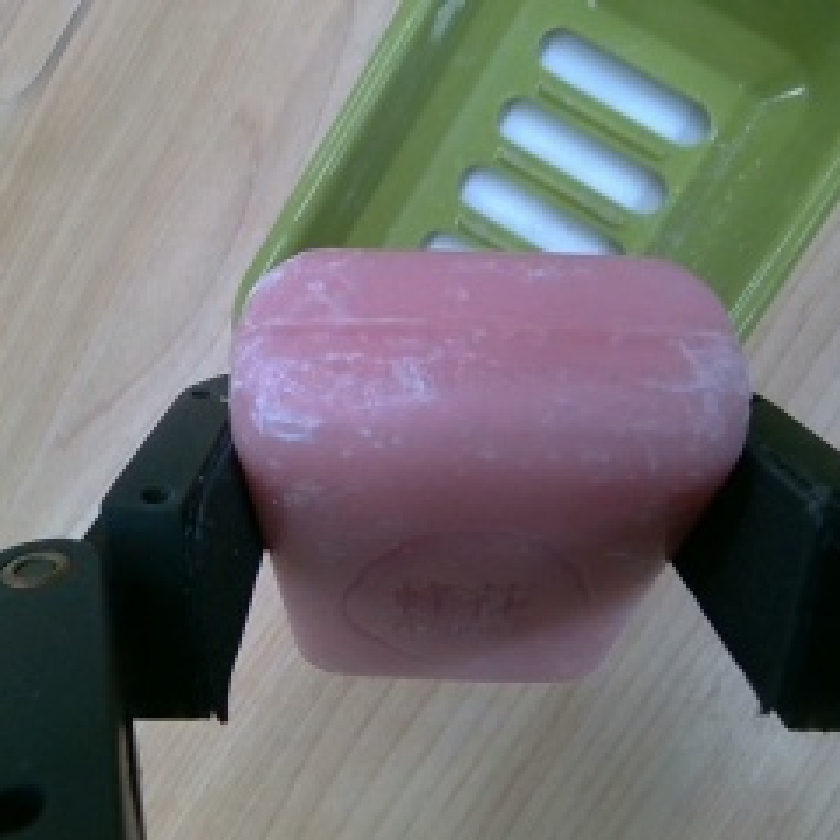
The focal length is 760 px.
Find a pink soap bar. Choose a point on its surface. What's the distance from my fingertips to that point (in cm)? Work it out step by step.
Where the fingertips would meet: at (453, 470), depth ~ 11.4 cm
Pink soap bar: at (488, 400), depth ~ 7.6 cm
Forward = object depth - fingertip depth = 7.6 - 11.4 = -3.8 cm
Right of the fingertips ~ 0.0 cm
Down from the fingertips ~ -0.9 cm
Distance = sqrt(forward**2 + right**2 + down**2) = sqrt((-3.8)**2 + 0.0**2 + (-0.9)**2) = 3.9 cm
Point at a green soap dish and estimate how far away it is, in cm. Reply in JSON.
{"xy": [603, 127], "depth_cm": 16.8}
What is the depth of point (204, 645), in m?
0.075
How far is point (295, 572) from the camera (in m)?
0.093
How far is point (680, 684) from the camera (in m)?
0.188
